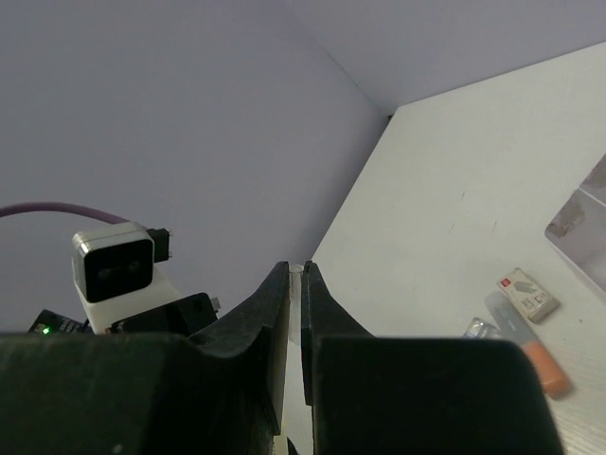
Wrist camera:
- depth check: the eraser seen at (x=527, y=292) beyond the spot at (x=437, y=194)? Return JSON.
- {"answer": false}
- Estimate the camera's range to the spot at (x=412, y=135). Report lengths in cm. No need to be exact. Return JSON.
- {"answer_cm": 75}
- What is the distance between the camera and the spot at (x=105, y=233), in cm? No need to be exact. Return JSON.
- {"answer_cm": 23}
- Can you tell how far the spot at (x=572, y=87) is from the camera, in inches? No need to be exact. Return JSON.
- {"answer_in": 20}
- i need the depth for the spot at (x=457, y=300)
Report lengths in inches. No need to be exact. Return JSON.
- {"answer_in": 18}
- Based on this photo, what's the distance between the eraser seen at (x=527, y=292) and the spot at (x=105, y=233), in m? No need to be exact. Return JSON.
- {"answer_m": 0.39}
